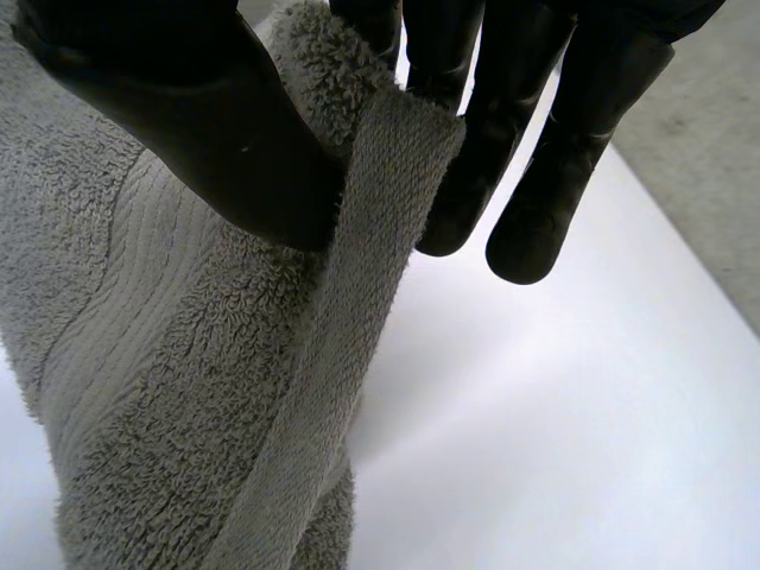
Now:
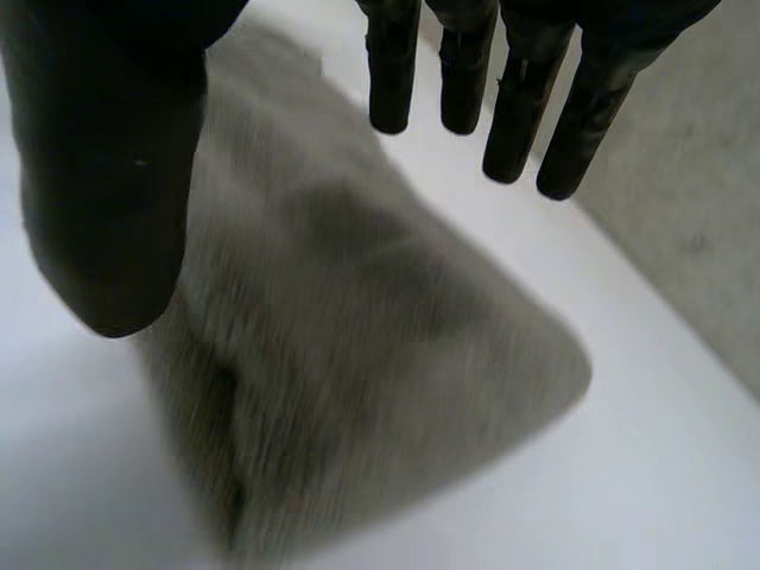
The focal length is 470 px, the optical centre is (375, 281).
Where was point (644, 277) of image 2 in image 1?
[623, 158]
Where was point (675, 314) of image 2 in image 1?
[646, 193]
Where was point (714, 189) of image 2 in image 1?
[695, 66]
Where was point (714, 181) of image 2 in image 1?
[696, 57]
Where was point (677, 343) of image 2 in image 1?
[631, 216]
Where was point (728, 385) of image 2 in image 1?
[678, 256]
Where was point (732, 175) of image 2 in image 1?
[713, 50]
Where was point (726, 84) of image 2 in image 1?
out of view
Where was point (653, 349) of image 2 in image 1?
[594, 216]
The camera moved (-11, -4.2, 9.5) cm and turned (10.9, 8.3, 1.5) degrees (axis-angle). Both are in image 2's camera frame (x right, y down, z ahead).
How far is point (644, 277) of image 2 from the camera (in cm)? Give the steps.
Same point in image 1: (623, 158)
Lens distortion: small
Without the rotation = (623, 158) rotated by (-10.9, -8.3, -1.5) degrees = (534, 250)
Parallax in x = 534 - 644 = -110 px
Pixels from centre = 534 - 375 = 159 px
Depth = (focal length * move right - pixels from centre * move ahead) / parallax = (470 * (-11) - 159 * 9.5) / (-110) = (-5170 - 1510.5) / (-110) = -6680.5 / (-110) = 60.7 cm
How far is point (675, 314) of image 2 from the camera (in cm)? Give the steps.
Same point in image 1: (646, 193)
Lens distortion: small
Without the rotation = (646, 193) rotated by (-10.9, -8.3, -1.5) degrees = (557, 281)
Parallax in x = 557 - 675 = -118 px
Pixels from centre = 557 - 375 = 182 px
Depth = (focal length * move right - pixels from centre * move ahead) / parallax = (470 * (-11) - 182 * 9.5) / (-118) = (-5170 - 1729) / (-118) = -6899 / (-118) = 58.5 cm
